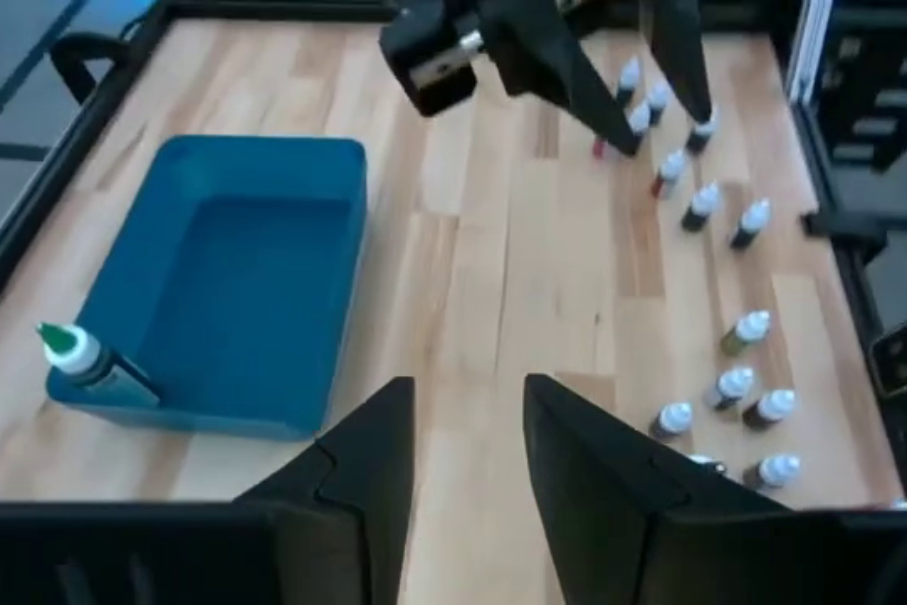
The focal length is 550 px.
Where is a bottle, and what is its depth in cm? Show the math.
Position in the image: (93, 367)
Opposite edges: (82, 387), (109, 349)
Size in the image = √((109 − 82)² + (387 − 349)²) = 47 px
Real size ≈ 3.0 cm
Distance = focal length × real size / size in the image = 550 × 3.0 / 47 = 35.1 cm
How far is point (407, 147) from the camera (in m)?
0.55
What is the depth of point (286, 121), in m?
0.58
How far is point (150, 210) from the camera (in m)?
0.46
